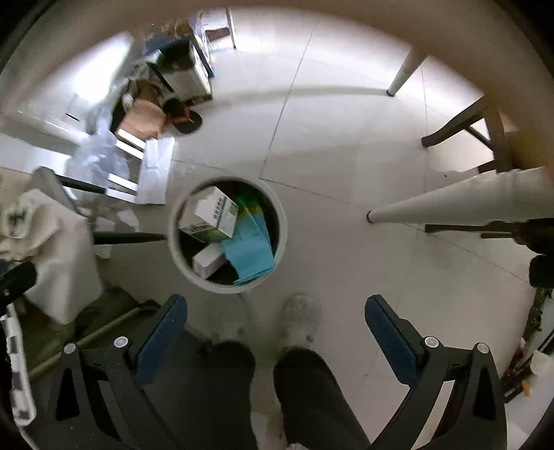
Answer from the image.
(1) How wide is the smaller white box near (208, 263), for grasping purposes?
Solution: The width across the smaller white box near (208, 263) works out to 0.055 m.
(2) How far from the smaller white box near (208, 263) is the white cardboard box near (208, 213)?
Solution: A string stretched from the white cardboard box near (208, 213) to the smaller white box near (208, 263) would measure 0.107 m.
(3) Can you tell me which is farther away, the round white trash bin or the white cardboard box near (208, 213)?
Solution: Between the round white trash bin and the white cardboard box near (208, 213), the one lying at greater depth is the round white trash bin.
